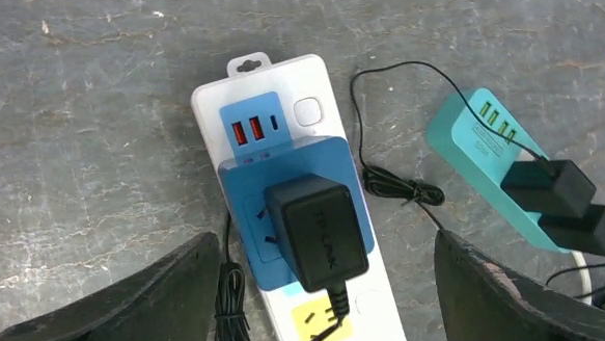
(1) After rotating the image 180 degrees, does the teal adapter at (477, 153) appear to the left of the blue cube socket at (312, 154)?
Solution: yes
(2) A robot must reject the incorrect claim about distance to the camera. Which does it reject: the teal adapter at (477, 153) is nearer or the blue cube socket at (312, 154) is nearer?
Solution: the teal adapter is nearer
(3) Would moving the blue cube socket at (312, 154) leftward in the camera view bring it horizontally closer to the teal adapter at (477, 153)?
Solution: no
